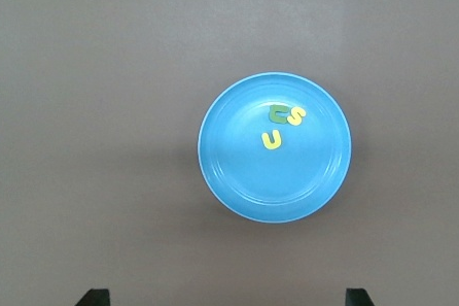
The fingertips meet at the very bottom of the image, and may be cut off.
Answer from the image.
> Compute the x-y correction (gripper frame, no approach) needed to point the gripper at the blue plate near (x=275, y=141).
1.5 inches to the right; 1.4 inches up
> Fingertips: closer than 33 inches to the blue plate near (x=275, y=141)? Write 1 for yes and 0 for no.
1
